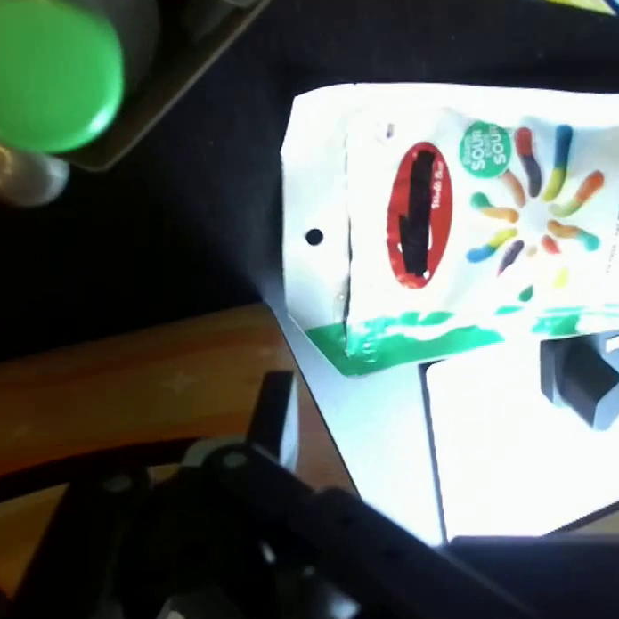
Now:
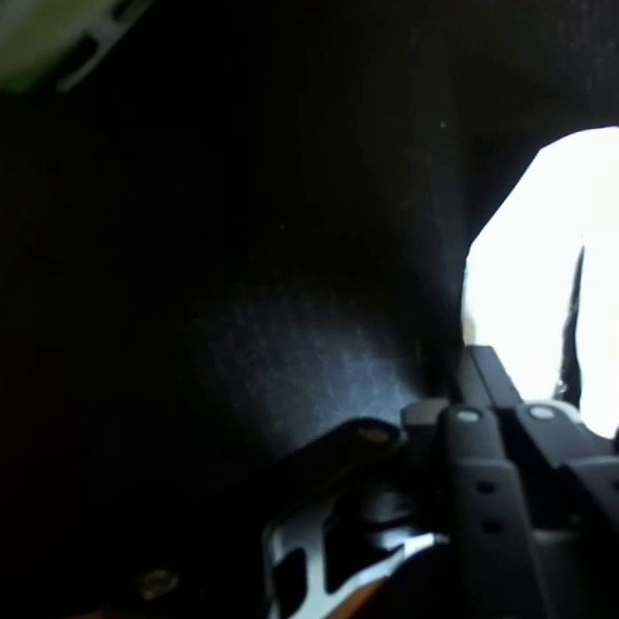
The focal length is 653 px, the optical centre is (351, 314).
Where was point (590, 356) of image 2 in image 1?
[355, 213]
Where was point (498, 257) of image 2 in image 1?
[298, 157]
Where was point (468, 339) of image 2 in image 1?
[286, 203]
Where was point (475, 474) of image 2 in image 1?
on the gripper
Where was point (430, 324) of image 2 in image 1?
[265, 195]
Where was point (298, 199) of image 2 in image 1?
[184, 129]
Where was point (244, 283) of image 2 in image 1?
[159, 174]
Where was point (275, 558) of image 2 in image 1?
on the gripper
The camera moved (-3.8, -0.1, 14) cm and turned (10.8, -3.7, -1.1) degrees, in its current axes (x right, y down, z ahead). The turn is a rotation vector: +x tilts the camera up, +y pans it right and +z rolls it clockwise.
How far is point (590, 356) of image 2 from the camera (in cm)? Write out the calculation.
In image 1: (355, 213)
Lens distortion: small
Without the rotation = (355, 213) rotated by (-10.8, 3.7, 1.1) degrees = (398, 337)
Parallax in x = 398 - 590 = -192 px
Pixels from centre = 398 - 351 = 47 px
Depth = (focal length × move right - pixels from centre × move ahead) / parallax = (653 × (-3.8) - 47 × 14) / (-192) = (-2481.4 - 658) / (-192) = -3139.4 / (-192) = 16.4 cm
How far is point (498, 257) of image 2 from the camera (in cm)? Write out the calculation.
In image 1: (298, 157)
Lens distortion: small
Without the rotation = (298, 157) rotated by (-10.8, 3.7, 1.1) degrees = (343, 283)
Parallax in x = 343 - 498 = -155 px
Pixels from centre = 343 - 351 = -8 px
Depth = (focal length × move right - pixels from centre × move ahead) / parallax = (653 × (-3.8) - (-8) × 14) / (-155) = (-2481.4 - (-112)) / (-155) = -2369.4 / (-155) = 15.3 cm
